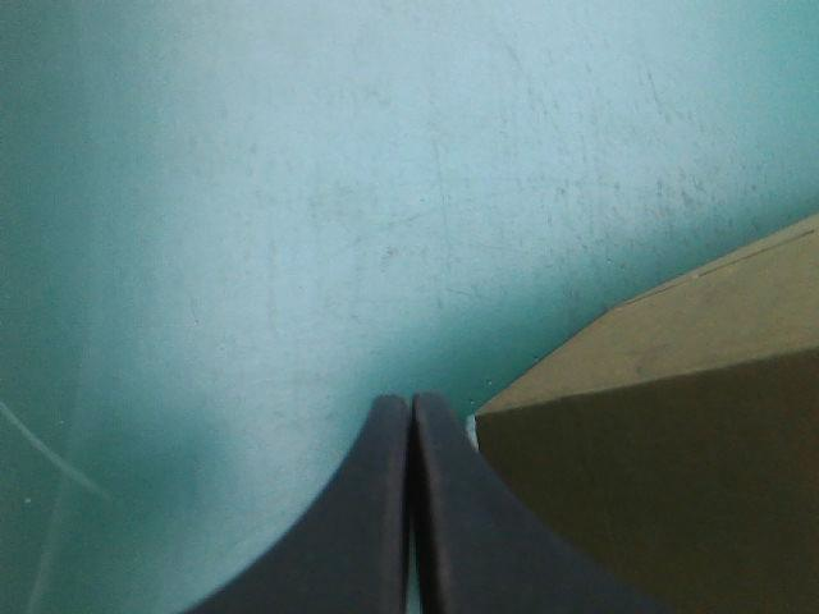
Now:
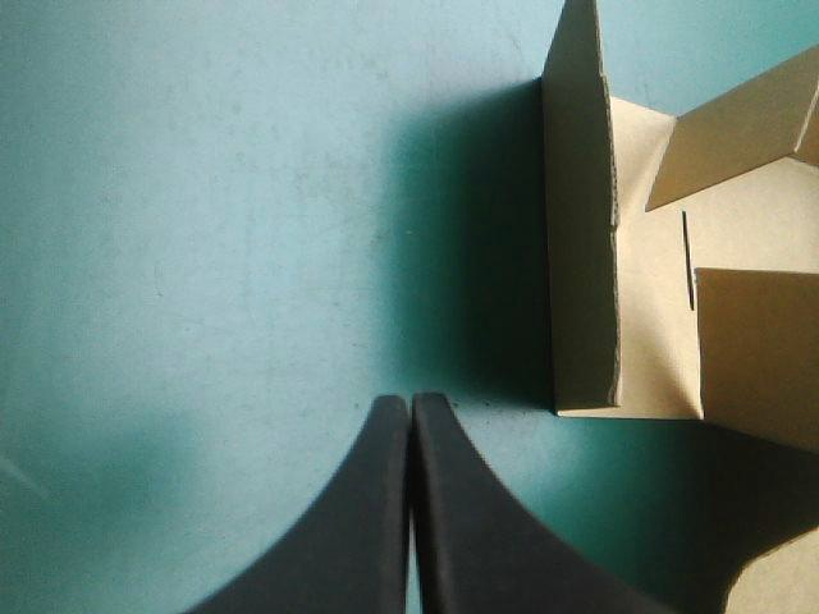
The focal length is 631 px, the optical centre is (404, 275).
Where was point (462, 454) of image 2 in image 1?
on the gripper
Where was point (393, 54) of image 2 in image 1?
[394, 82]
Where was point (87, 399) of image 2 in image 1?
[140, 415]
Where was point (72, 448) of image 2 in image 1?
[130, 457]
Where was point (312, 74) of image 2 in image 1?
[319, 110]
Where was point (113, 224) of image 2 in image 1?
[152, 263]
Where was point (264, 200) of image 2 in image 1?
[282, 229]
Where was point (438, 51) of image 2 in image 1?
[437, 74]
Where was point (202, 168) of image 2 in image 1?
[226, 206]
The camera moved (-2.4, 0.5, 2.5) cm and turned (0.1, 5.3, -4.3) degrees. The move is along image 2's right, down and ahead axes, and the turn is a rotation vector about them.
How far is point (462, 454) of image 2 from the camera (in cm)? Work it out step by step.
Same point in image 1: it moves with the camera, so can't triangulate
Depth by eye ≈ 9.2 cm
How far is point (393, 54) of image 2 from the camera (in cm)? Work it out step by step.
Same point in image 1: (394, 82)
Lens distortion: small
Corrected for the turn = (394, 82) rotated by (-0.1, -5.3, 4.3) degrees = (350, 80)
Parallax in x = 350 - 393 = -43 px
Pixels from centre = 350 - 404 = -54 px
Depth = (focal length × move right - pixels from centre × move ahead) / parallax = (631 × (-2.4) - (-54) × 2.5) / (-43) = (-1514.4 - (-135)) / (-43) = -1379.4 / (-43) = 32.1 cm
